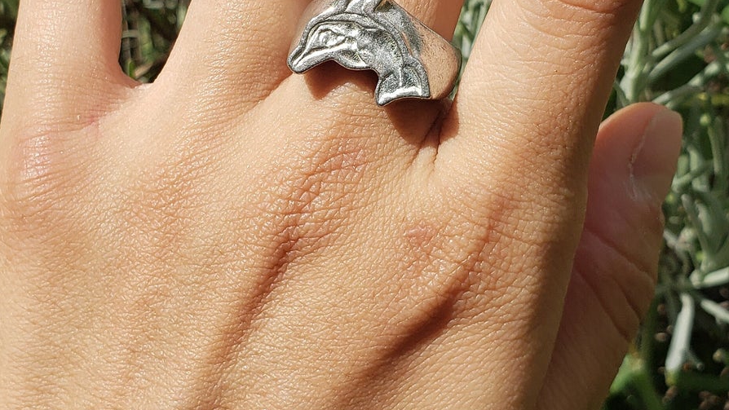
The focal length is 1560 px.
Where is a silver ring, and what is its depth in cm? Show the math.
Position in the image: (376, 45)
Edge pixels: (301, 19), (458, 72)
Apparent size = √((458 - 301)² + (72 - 19)²) = 166 px
Real size ≈ 2.5 cm
Depth = focal length · real size / apparent size = 1560 · 2.5 / 166 = 23.5 cm
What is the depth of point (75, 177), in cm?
25.2
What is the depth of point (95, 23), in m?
0.26
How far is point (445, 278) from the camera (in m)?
0.23
